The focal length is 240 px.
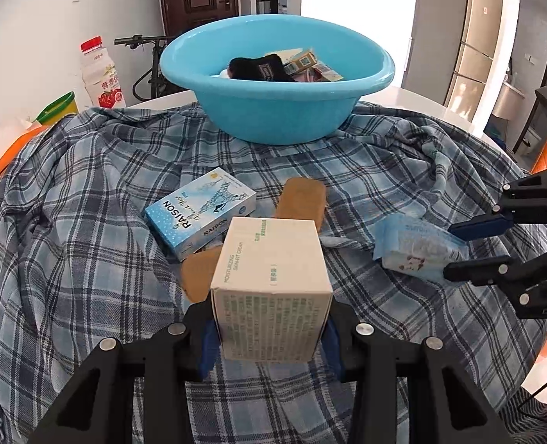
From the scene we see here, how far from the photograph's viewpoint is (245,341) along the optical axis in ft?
0.297

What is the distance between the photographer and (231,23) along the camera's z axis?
303mm

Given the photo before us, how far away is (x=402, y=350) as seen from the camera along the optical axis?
6.8 centimetres

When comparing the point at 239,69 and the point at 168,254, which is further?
the point at 239,69

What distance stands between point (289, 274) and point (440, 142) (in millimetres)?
322

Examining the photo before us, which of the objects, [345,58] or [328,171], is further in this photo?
[345,58]

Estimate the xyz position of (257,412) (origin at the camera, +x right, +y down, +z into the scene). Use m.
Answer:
(-0.010, 0.126, 0.122)

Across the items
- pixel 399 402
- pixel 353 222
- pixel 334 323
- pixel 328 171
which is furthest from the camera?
pixel 328 171

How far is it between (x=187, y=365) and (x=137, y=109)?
37.1 cm

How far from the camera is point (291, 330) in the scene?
0.087 meters

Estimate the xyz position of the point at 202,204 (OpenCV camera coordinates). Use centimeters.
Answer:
(-6.1, -1.5, 19.9)

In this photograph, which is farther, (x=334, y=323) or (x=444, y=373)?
(x=334, y=323)

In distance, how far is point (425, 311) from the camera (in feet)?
0.523

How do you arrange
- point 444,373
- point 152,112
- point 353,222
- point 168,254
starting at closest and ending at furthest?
point 444,373
point 168,254
point 353,222
point 152,112

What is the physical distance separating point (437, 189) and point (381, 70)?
14.7 cm

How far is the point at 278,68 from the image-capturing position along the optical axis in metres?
0.245

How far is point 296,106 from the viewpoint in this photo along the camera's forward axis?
0.215m

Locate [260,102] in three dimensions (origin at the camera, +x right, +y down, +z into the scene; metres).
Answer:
(-0.012, -0.115, 0.211)

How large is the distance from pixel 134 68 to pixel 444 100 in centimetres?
252.4

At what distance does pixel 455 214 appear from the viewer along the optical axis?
0.227 meters

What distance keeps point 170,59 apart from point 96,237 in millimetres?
216

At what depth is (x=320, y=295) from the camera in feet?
0.258

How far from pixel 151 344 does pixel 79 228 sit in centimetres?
17.4
